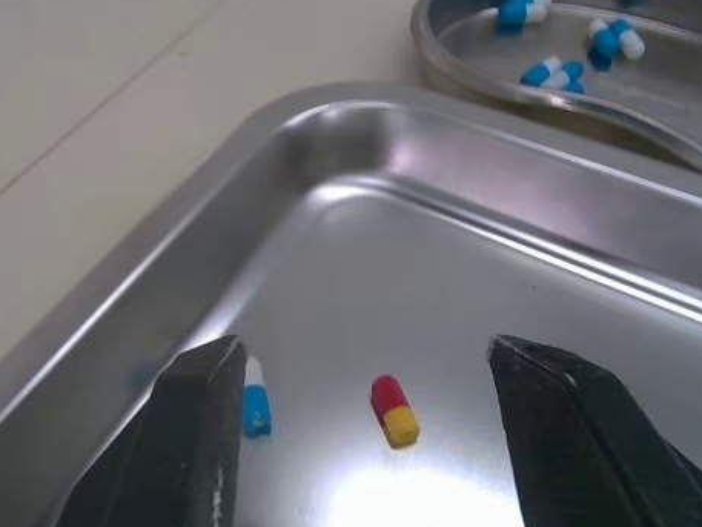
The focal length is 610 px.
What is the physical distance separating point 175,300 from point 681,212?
0.459 feet

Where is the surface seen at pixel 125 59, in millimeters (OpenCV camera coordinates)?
(-97, -88, 259)

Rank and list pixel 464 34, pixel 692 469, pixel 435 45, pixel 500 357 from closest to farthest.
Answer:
pixel 692 469 → pixel 500 357 → pixel 435 45 → pixel 464 34

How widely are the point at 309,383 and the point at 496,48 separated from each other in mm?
178

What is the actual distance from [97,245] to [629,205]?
0.163m

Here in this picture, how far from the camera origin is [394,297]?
0.178 m

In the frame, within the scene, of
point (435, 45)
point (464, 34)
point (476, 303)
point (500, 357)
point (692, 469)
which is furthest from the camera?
point (464, 34)

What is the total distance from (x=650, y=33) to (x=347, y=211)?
0.534 ft

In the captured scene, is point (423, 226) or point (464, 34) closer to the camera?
point (423, 226)

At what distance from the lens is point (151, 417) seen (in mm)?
70

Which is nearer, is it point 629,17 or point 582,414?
point 582,414

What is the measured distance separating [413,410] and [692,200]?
9.5cm

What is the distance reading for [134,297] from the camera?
0.150m

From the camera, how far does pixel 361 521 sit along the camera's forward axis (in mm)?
137

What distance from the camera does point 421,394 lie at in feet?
0.520

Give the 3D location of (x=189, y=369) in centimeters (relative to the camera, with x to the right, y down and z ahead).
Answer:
(-2.2, 1.4, 8.1)

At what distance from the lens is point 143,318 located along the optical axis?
0.152 m

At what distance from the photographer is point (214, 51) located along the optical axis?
10.33 inches

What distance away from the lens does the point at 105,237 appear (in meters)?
0.195

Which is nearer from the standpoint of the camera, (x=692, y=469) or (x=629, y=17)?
(x=692, y=469)

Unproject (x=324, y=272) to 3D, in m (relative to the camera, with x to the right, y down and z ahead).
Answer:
(-0.008, 0.003, 0.184)

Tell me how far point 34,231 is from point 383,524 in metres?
0.147

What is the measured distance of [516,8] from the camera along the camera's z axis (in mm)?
267
